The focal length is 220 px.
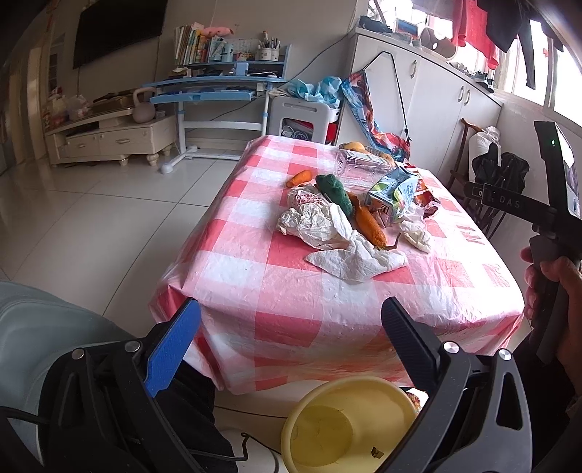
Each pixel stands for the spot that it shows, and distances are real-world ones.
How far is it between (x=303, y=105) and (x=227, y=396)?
128.6 cm

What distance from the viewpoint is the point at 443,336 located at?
18.6cm

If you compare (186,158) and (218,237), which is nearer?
(218,237)

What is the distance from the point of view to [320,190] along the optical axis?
286mm

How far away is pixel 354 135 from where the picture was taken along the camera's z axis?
46.67 inches

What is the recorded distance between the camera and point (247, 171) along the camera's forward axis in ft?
1.18

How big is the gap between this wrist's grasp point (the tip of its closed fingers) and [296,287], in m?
0.07

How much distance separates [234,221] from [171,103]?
59.19 inches

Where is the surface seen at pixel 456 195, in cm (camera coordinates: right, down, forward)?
(117.6, -28.7, 124.5)

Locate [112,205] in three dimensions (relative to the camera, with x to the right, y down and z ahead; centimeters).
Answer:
(-93.3, -16.4, 90.1)

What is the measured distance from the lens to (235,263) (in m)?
0.21

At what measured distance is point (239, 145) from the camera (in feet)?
4.81

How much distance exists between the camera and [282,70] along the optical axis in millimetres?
1079

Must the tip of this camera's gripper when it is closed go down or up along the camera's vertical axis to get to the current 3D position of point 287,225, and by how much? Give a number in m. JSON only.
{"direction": "up", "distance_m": 0.047}

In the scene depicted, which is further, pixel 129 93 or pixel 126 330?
pixel 129 93

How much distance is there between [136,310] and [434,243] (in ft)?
2.52

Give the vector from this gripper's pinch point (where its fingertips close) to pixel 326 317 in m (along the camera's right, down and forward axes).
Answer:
(0.031, 0.033, 0.047)

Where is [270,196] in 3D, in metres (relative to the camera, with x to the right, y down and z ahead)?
(-0.027, -0.056, 0.312)

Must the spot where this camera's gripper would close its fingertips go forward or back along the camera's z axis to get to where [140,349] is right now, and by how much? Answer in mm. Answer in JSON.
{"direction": "back", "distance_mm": 69}

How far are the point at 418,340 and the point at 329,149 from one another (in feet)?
1.68

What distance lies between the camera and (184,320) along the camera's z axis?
0.303 ft

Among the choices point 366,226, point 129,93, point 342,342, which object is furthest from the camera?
point 129,93

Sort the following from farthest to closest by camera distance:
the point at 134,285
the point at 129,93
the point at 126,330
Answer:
the point at 129,93
the point at 134,285
the point at 126,330

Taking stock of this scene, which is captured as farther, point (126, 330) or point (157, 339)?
point (126, 330)

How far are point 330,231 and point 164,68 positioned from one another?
1.76 m

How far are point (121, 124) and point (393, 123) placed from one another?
5.798 feet

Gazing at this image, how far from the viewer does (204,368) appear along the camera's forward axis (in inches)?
8.86
